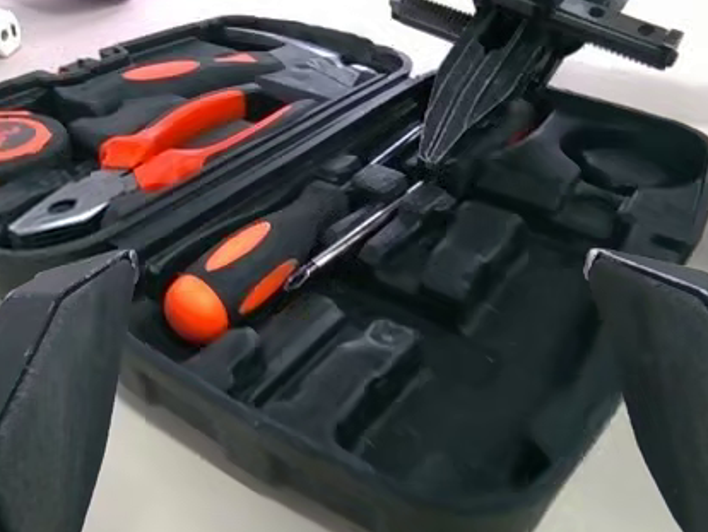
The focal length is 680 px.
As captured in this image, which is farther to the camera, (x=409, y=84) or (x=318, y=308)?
(x=409, y=84)

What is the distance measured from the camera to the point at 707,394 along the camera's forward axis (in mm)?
77

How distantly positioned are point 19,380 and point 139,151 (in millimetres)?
204

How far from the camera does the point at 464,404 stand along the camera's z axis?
18.9 centimetres

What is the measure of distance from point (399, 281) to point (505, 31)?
0.131m

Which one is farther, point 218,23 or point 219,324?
point 218,23

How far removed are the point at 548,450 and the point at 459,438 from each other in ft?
0.087

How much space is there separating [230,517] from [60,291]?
0.337 ft

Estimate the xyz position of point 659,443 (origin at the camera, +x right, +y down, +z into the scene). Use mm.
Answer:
(38, 22, 87)

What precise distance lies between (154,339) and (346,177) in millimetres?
104

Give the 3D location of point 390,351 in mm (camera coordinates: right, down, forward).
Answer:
(10, 23, 186)

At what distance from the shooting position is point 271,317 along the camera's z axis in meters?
0.204

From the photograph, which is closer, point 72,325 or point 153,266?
point 72,325

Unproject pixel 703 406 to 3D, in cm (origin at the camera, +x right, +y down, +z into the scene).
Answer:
(3.9, 1.6, 7.8)

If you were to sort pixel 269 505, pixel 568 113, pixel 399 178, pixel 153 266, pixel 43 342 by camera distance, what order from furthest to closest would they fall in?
pixel 568 113
pixel 399 178
pixel 153 266
pixel 269 505
pixel 43 342

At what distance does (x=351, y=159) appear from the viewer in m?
0.268

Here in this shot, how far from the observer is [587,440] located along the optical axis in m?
0.157

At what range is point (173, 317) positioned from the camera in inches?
7.65

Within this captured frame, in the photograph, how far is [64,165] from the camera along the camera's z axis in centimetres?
26.0

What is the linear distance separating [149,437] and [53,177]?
121 millimetres

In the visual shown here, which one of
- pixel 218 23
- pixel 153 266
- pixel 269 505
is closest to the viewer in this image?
pixel 269 505

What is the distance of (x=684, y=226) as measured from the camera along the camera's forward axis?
23.8 centimetres

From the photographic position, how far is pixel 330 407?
166mm
